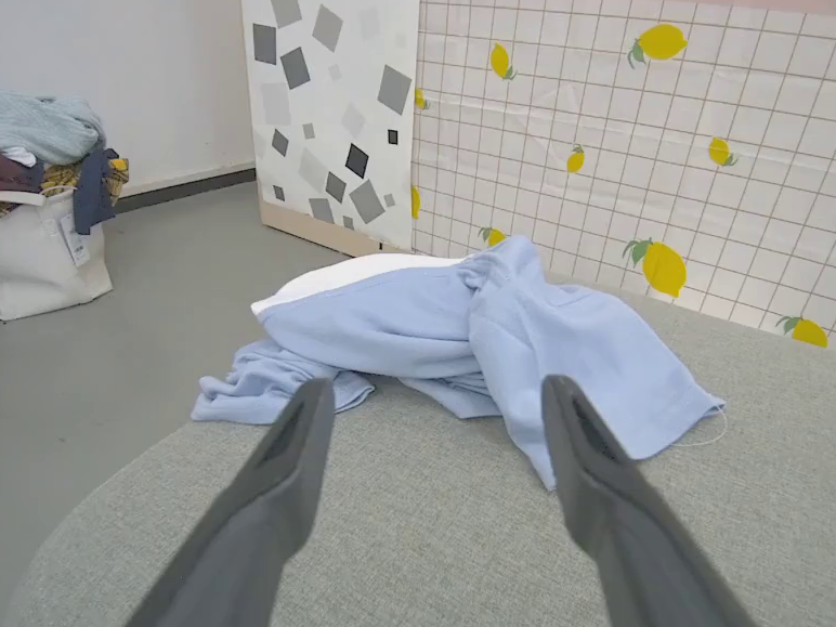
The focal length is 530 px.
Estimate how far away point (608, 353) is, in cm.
32.9
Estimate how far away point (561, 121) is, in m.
0.953
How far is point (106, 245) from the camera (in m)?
1.467
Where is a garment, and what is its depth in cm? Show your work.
Pixel: (465, 328)
Opposite edges: (260, 309), (714, 396)
Apparent span = √((714 - 260)² + (396 - 309)²) = 462 px
Real span ≈ 30.6 cm
Depth = focal length · real span / apparent span = 530 · 30.6 / 462 = 35.1 cm
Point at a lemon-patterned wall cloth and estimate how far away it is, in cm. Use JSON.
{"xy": [815, 173], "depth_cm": 77.0}
